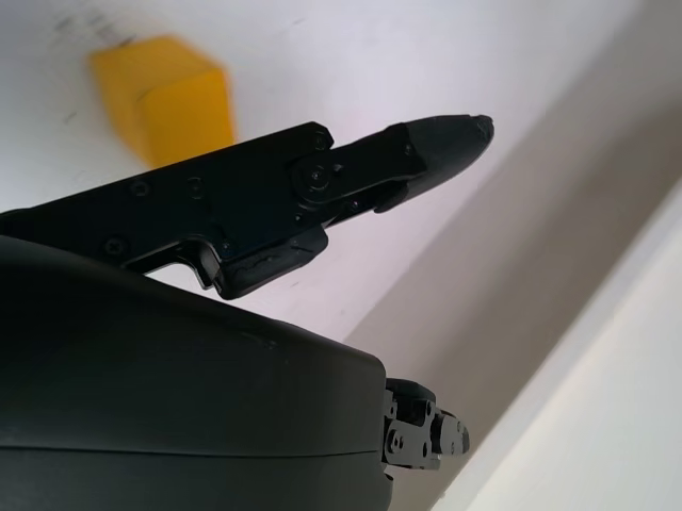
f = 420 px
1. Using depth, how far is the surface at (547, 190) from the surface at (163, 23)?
roughly 0.658 meters
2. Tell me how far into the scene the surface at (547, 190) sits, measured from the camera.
roughly 0.710 meters
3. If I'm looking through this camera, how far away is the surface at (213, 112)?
roughly 0.197 meters
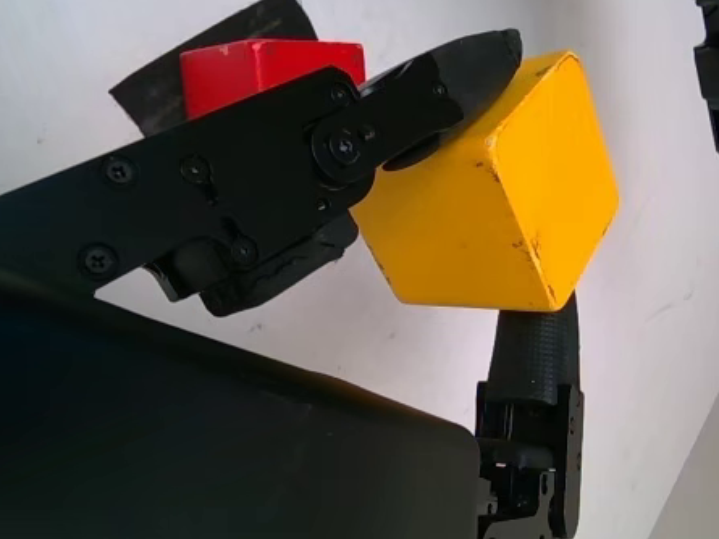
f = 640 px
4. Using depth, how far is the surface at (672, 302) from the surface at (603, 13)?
roughly 0.261 meters
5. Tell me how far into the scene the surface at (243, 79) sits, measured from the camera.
roughly 0.201 meters
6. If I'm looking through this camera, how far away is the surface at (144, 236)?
roughly 0.077 meters
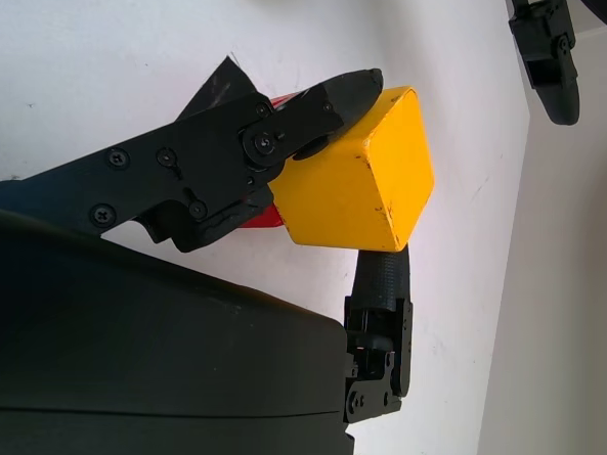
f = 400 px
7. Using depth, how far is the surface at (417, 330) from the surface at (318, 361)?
roughly 0.317 meters
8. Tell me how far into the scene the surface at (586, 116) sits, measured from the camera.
roughly 0.729 meters
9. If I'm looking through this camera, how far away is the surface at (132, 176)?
roughly 0.073 meters
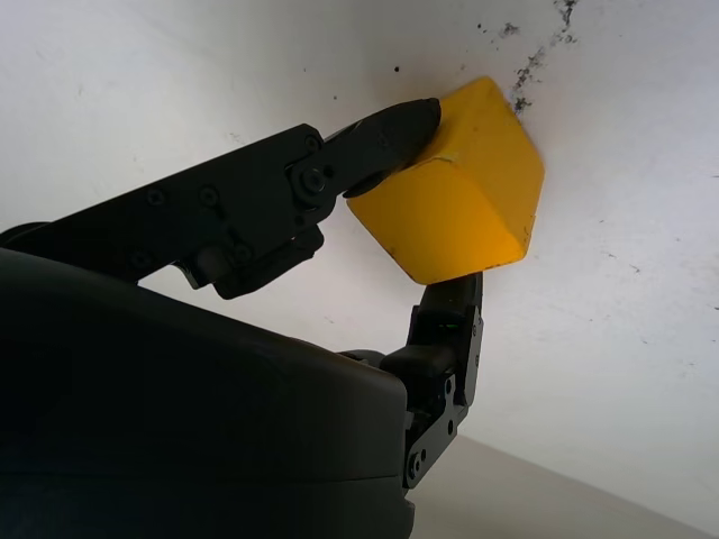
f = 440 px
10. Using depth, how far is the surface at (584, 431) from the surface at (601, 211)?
roughly 0.304 meters
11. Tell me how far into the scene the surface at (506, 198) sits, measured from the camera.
roughly 0.135 meters
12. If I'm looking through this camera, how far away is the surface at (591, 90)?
roughly 0.148 meters
